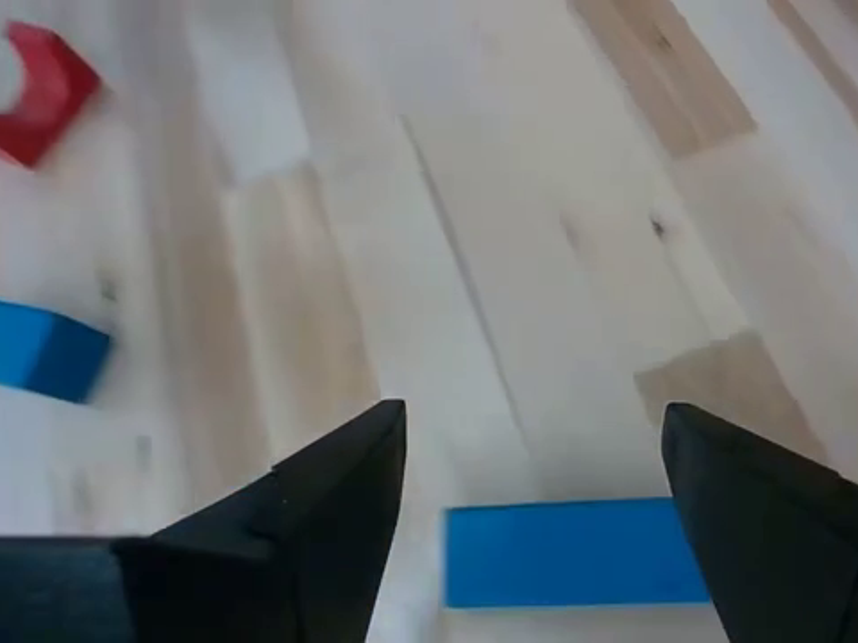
<question>Please say distance from gripper finger tip until the blue bar at (574, 552). (Unit: mm) Just the number.</question>
<answer>82</answer>
